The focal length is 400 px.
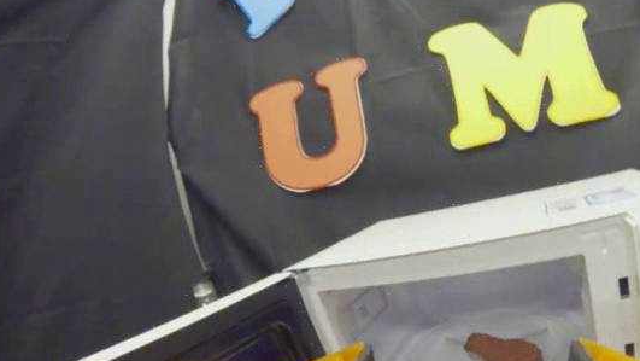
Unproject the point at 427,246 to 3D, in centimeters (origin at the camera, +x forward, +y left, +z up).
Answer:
(35.4, -10.1, -7.3)

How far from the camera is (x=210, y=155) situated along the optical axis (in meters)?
0.986

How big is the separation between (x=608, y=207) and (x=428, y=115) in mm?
541

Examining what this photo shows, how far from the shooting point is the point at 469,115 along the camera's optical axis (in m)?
0.747

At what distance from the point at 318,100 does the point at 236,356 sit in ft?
2.263

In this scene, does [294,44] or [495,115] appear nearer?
[495,115]

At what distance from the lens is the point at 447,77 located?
76.7 cm

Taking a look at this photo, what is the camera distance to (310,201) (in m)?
0.891

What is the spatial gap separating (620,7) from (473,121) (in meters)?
0.446

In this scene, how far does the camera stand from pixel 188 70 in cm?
103.2

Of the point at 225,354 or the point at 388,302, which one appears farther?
the point at 388,302

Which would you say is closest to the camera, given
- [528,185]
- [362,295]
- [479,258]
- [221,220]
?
[479,258]

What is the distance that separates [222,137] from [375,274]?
28.34 inches

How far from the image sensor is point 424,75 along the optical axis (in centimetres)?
78.9

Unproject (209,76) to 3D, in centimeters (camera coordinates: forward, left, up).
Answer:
(100.5, 32.3, 31.3)

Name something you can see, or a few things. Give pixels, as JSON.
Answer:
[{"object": "white box-shaped microwave oven", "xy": [522, 286]}]

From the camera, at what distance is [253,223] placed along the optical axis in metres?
0.927

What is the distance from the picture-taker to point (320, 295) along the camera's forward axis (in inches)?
16.06
